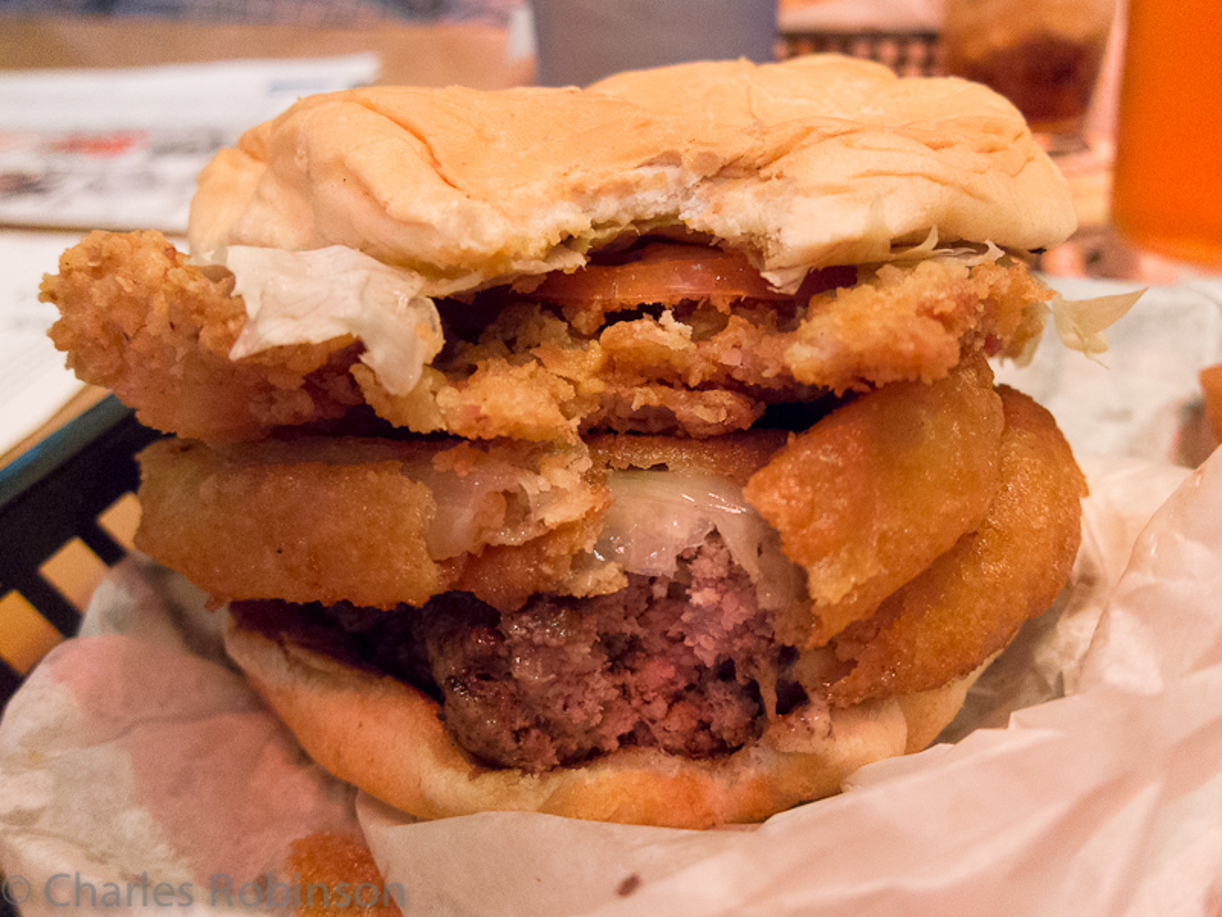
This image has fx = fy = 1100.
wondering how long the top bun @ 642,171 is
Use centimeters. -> Maybe 10.5 cm.
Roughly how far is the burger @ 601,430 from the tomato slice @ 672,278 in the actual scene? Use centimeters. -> Just about 2.2 cm.
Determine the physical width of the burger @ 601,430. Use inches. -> Approximately 4.8 in.
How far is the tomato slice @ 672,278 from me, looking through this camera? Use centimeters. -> 13.7 cm from the camera.
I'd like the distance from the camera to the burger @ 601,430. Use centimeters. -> 14.5 cm or so.
